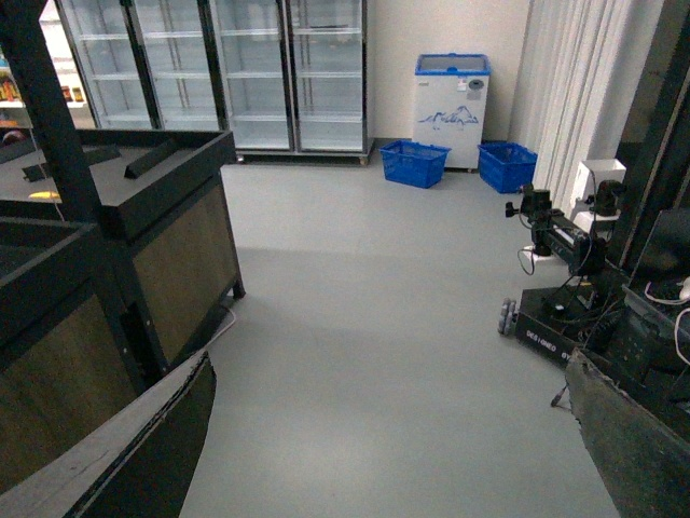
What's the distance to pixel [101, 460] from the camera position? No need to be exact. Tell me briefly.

Roughly 7 cm from the viewpoint.

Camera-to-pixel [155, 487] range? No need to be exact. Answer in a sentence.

It's about 8 cm away.

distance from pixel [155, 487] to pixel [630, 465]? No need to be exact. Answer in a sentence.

I'd say 9 cm.

